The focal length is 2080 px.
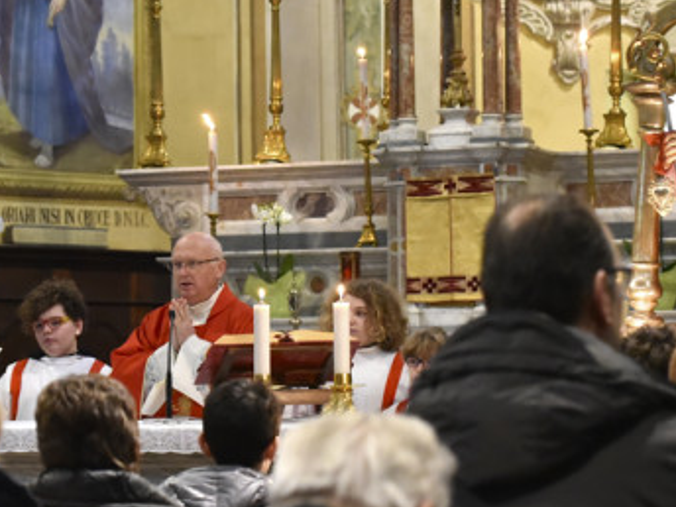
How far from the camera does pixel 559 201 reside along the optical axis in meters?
3.21

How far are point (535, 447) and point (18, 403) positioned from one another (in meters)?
5.23

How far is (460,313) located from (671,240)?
111 centimetres

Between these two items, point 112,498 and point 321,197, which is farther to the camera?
point 321,197

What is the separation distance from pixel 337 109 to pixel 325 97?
0.13 meters

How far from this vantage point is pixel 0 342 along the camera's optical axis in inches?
582

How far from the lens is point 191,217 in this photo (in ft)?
36.1

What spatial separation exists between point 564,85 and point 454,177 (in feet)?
20.6

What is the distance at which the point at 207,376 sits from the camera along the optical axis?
273 inches

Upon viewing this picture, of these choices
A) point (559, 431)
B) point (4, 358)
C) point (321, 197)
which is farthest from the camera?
point (4, 358)

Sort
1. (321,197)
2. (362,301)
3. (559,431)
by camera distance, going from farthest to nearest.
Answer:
(321,197) > (362,301) > (559,431)

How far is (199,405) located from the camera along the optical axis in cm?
777

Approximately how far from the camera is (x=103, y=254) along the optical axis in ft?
50.1

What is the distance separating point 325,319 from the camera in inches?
305

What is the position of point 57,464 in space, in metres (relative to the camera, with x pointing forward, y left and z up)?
(4.14, 0.56, -0.42)

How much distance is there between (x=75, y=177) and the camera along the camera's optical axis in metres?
15.3

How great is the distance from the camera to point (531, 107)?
1612 centimetres

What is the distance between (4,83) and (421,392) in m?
12.3

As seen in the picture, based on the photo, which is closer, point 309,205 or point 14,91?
point 309,205

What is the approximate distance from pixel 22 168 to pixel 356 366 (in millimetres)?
7832

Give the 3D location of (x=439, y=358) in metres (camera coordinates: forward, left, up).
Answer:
(3.17, -0.15, -0.16)

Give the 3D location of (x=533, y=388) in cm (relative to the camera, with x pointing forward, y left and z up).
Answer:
(300, -28, -19)
